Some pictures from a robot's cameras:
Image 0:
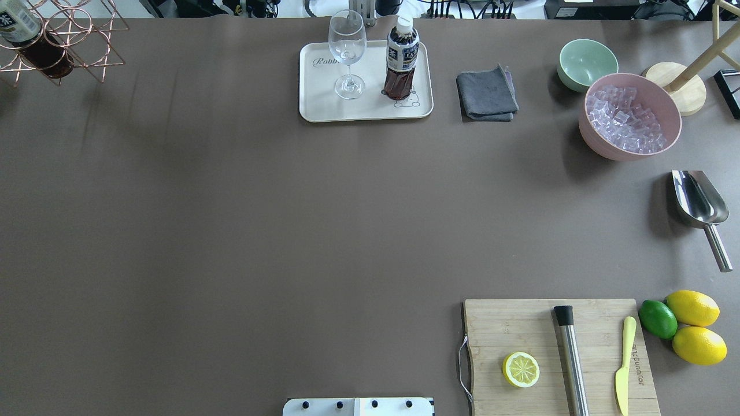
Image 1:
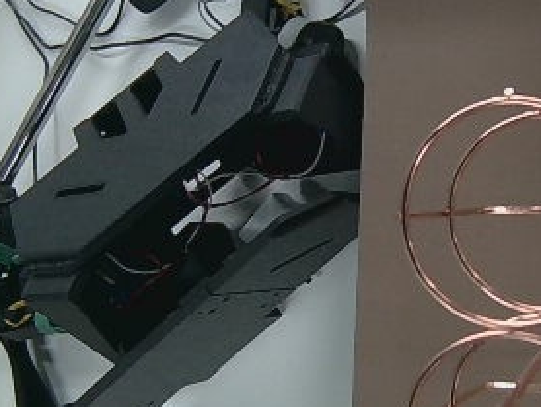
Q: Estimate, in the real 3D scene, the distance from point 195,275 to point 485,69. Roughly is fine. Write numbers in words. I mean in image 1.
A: three hundred three millimetres
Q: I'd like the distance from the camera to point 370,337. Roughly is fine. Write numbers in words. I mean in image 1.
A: six hundred fifteen millimetres
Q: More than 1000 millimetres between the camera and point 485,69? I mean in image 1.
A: no
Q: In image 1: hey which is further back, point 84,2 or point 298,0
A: point 84,2
